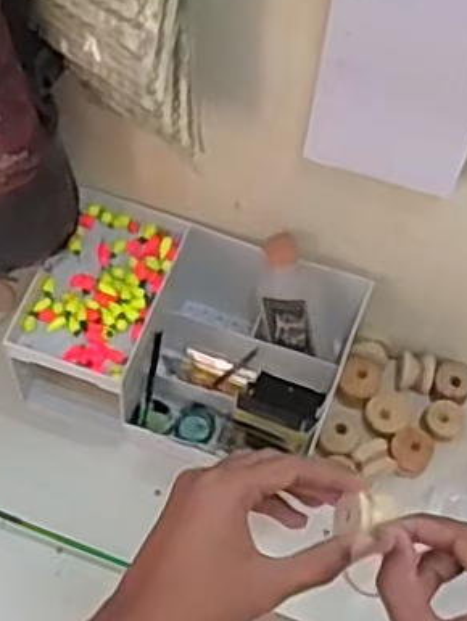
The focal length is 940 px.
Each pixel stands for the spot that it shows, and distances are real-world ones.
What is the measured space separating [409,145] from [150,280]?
21.7 centimetres

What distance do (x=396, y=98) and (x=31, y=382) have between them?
34.7cm

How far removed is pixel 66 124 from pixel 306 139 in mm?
197

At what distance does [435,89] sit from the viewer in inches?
20.78

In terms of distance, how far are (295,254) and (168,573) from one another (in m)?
0.33

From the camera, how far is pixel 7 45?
522mm

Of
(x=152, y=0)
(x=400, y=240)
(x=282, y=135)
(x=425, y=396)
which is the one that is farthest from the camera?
(x=425, y=396)

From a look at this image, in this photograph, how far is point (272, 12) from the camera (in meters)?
0.53

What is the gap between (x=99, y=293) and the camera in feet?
2.24

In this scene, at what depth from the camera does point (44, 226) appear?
2.100 feet

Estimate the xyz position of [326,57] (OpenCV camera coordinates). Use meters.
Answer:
(0.049, -0.135, 0.535)

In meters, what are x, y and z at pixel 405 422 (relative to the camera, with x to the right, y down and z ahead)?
(0.133, 0.088, 0.729)

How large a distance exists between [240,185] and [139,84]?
16.9cm

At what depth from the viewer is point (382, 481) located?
707mm

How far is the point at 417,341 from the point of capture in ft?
2.48

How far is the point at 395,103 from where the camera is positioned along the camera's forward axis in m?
0.55

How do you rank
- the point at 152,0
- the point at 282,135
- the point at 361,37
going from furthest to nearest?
the point at 282,135
the point at 361,37
the point at 152,0

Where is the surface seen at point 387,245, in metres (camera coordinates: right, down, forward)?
(0.107, -0.044, 0.677)

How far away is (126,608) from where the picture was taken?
1.385 ft

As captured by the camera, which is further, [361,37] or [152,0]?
[361,37]

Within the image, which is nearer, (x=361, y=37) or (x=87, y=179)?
(x=361, y=37)

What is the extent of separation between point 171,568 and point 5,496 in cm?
33.0

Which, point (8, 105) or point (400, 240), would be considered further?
point (400, 240)
